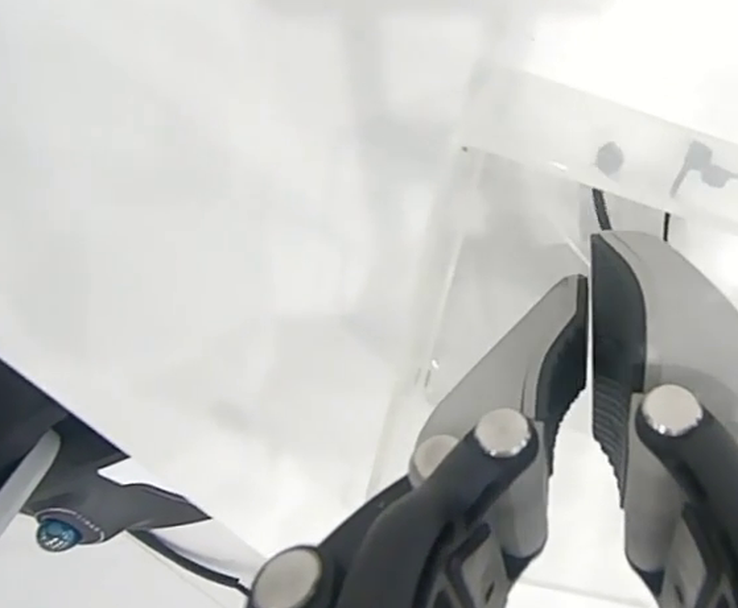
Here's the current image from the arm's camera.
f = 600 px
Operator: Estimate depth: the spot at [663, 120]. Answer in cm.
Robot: Depth: 10.5 centimetres.
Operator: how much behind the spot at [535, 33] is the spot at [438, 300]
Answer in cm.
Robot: About 4.1 centimetres.
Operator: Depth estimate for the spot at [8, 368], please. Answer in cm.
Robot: That's 61.3 centimetres.
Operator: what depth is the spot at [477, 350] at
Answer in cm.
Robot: Depth: 15.2 centimetres.
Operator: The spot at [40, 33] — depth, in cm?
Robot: About 14.1 centimetres from the camera.
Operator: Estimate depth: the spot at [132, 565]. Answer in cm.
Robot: Depth: 144.1 centimetres.
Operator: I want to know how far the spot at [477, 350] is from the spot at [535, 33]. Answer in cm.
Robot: They're about 7.8 centimetres apart.
